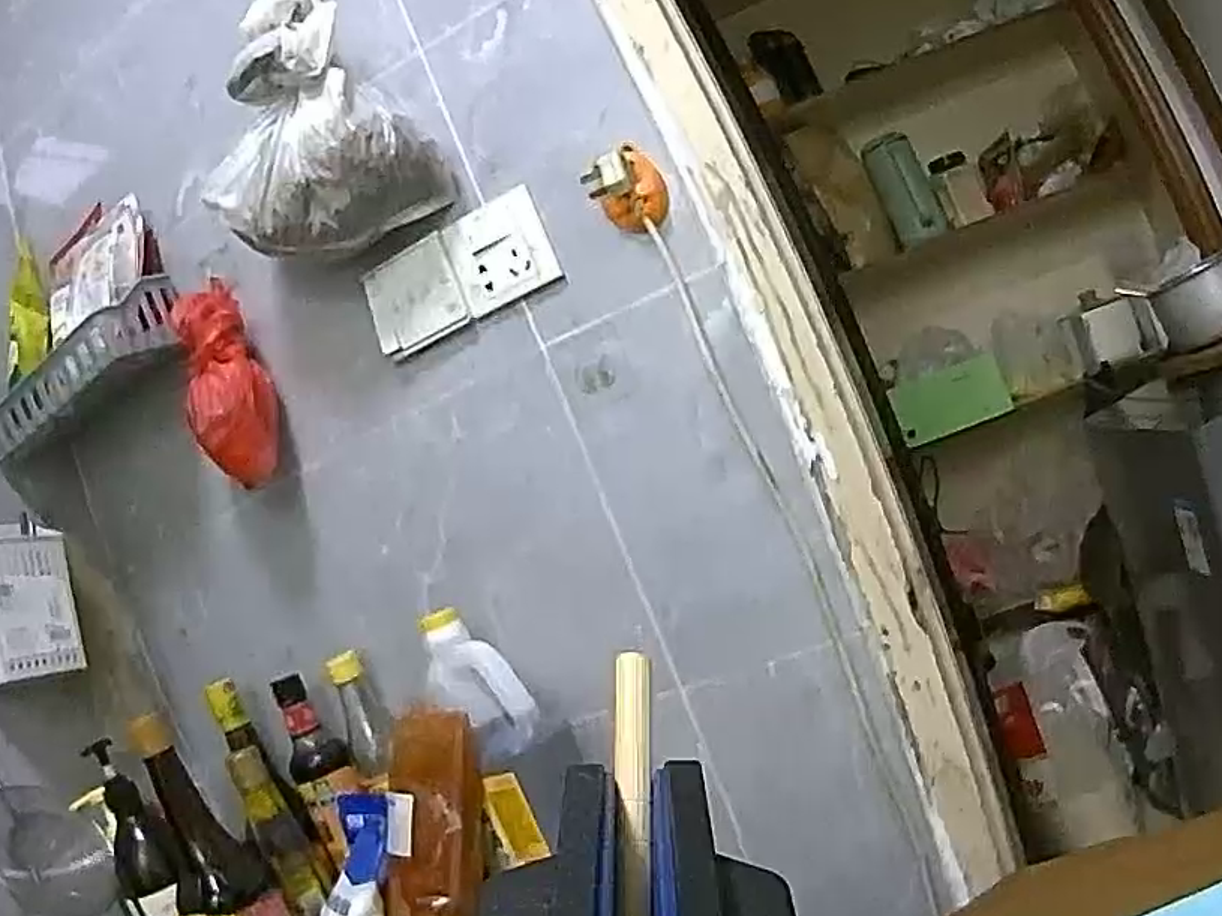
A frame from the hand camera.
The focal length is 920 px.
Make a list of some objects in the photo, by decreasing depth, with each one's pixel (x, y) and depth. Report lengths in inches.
green box: [928, 407]; 68.0 in
white plastic jug: [1081, 793]; 58.1 in
red plastic bag: [231, 402]; 29.7 in
white plastic jug: [468, 675]; 28.5 in

